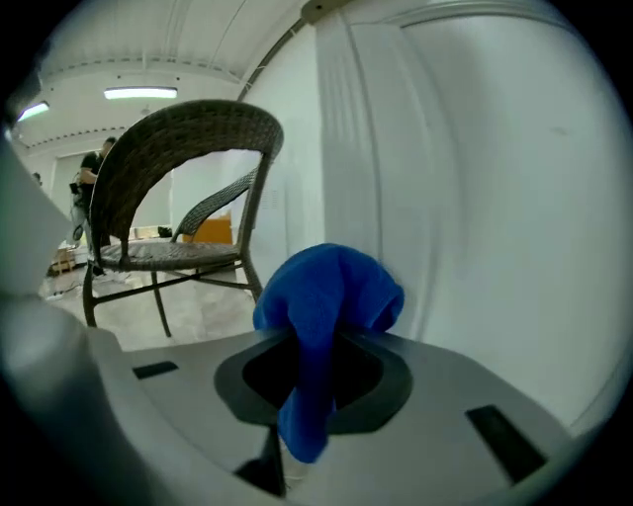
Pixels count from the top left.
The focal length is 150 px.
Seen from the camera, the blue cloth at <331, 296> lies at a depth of 9.7 centimeters.
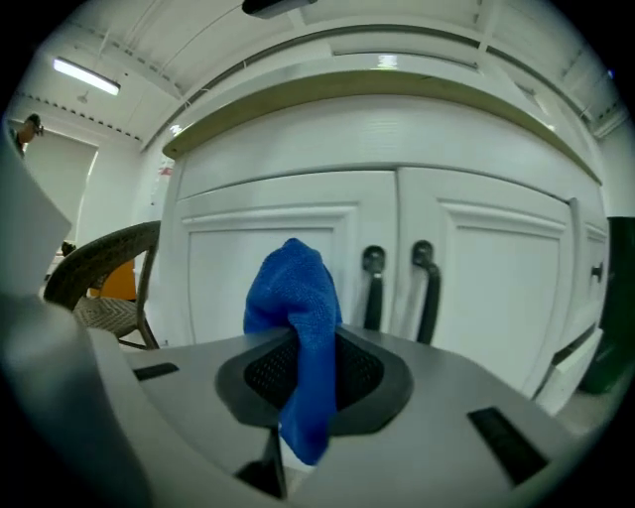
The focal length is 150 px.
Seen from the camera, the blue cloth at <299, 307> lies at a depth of 9.3 centimeters.
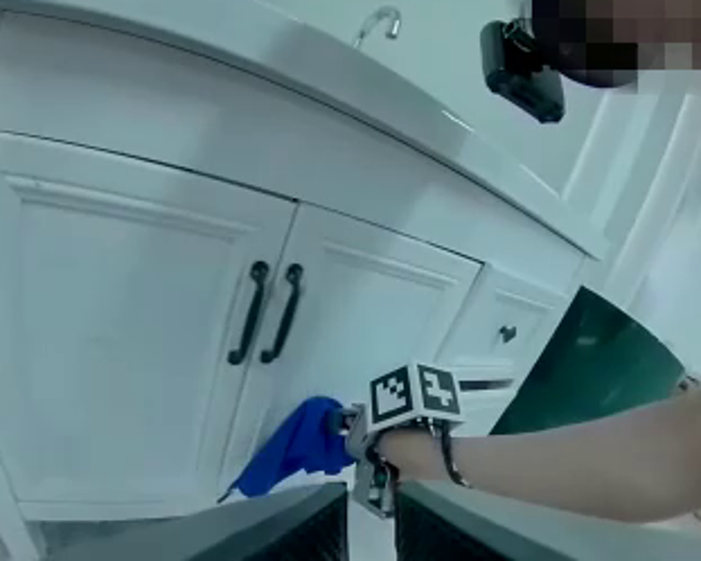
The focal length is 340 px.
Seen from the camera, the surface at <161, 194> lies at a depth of 27.5 centimeters.
